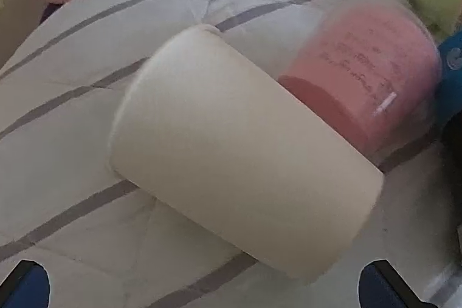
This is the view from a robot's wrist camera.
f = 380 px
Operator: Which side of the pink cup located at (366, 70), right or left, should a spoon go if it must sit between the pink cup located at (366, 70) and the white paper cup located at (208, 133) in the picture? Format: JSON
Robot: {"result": "left"}
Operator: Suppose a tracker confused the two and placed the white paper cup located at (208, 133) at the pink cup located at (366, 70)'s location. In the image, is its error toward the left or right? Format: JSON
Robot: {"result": "right"}
